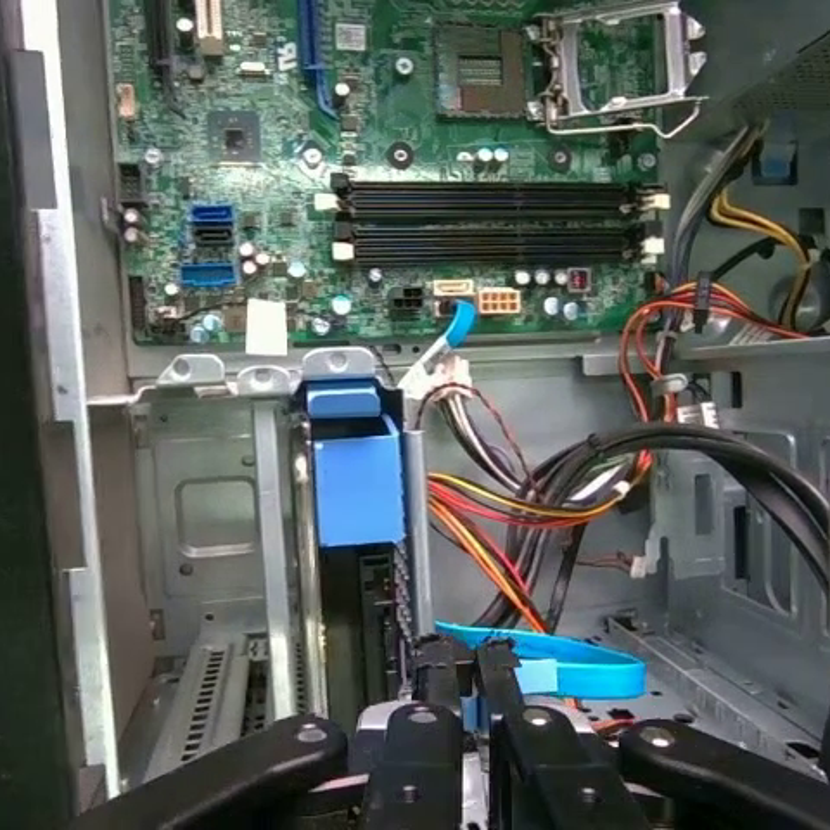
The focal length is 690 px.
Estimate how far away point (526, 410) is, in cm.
33.5
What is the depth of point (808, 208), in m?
0.355
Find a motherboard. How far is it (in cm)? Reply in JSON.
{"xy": [344, 163], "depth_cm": 30.1}
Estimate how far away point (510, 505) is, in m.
0.263
